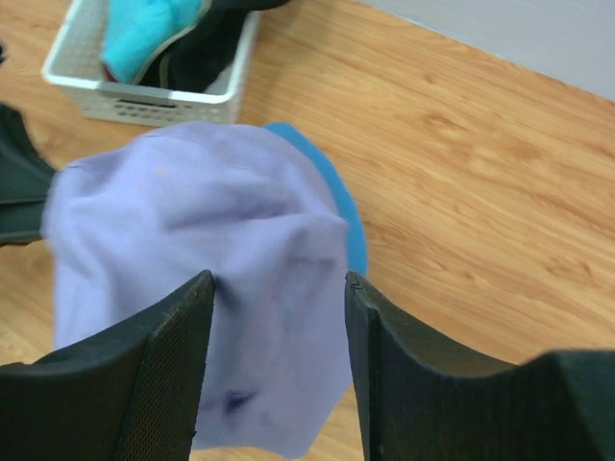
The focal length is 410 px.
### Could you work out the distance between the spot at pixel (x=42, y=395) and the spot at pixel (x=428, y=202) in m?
0.487

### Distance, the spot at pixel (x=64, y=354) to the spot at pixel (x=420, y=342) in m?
0.068

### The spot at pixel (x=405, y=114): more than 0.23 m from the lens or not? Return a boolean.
True

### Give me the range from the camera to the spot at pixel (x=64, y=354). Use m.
0.072

